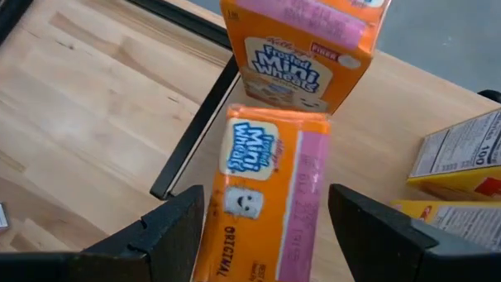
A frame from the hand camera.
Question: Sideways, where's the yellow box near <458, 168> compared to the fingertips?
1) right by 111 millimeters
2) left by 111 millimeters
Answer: 1)

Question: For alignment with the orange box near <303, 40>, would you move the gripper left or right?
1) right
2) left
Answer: 1)

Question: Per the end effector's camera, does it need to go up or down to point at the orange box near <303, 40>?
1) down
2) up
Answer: 2)

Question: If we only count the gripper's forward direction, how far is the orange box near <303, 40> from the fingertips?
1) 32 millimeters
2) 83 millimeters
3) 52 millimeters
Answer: 1)

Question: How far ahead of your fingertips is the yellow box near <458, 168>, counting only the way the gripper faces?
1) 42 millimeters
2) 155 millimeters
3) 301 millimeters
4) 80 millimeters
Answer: 1)

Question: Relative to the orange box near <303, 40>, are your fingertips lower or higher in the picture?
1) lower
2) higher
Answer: 1)

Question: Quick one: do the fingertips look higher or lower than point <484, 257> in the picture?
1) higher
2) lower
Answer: 1)

